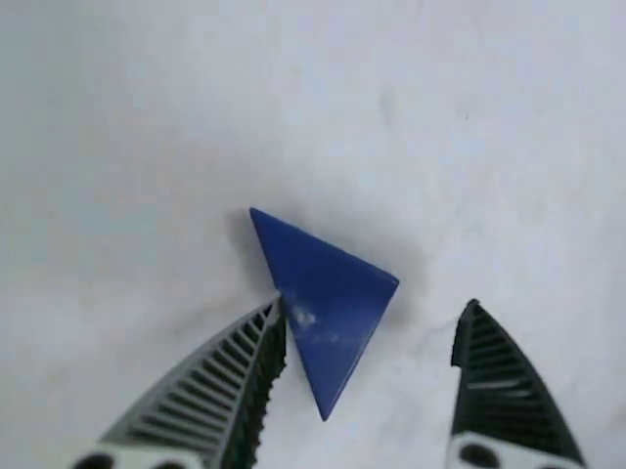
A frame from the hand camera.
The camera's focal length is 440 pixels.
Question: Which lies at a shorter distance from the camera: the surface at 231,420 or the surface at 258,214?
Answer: The surface at 231,420.

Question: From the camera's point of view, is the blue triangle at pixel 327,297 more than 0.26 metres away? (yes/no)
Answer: No.

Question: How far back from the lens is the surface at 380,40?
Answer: Around 0.120 metres.

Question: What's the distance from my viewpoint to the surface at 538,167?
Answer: Around 0.127 metres.

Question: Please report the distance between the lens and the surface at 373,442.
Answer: Around 0.135 metres.

